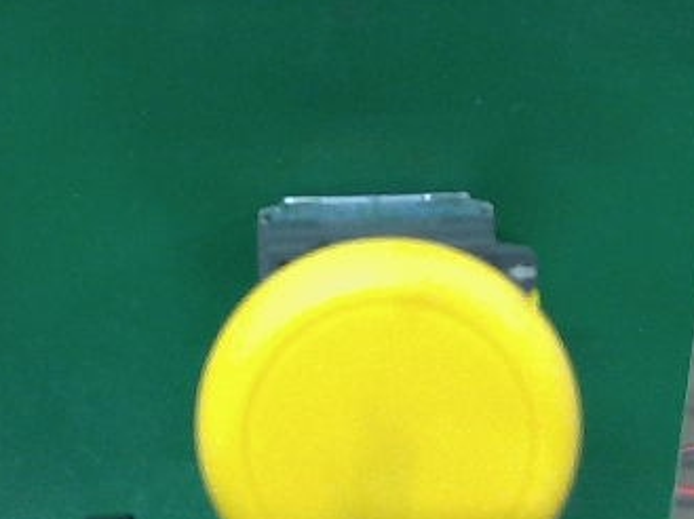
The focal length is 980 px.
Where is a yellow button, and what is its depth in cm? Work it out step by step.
Location: (391, 410)
Opposite edges: (197, 426), (579, 426)
Span in pixels = 579 − 197 = 382 px
True span ≈ 5.2 cm
Distance = focal length × true span ÷ span in pixels = 980 × 5.2 ÷ 382 = 13.3 cm
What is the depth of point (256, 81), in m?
0.162
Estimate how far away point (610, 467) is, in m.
0.172
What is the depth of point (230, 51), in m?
0.161
